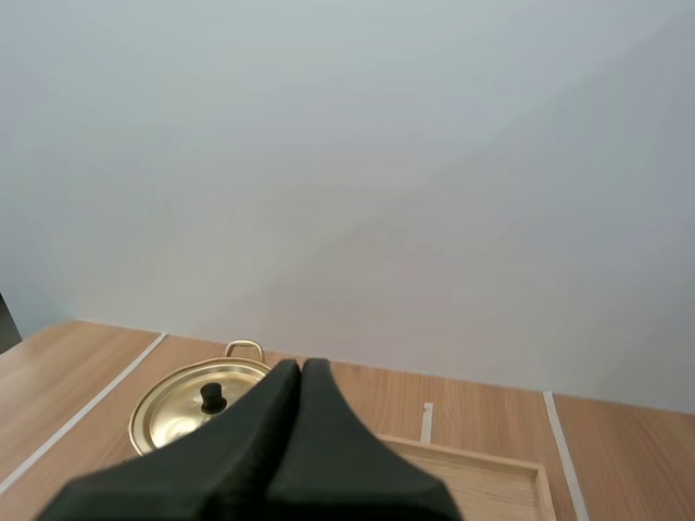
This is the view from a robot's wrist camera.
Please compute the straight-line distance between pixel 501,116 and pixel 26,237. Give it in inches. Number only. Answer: 29.2
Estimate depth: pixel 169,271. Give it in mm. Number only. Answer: 653
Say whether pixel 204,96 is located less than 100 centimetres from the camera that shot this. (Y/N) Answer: Y
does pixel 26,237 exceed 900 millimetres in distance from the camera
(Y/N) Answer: N
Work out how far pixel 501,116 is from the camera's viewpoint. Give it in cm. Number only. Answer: 45.5
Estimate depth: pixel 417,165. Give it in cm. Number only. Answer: 49.8
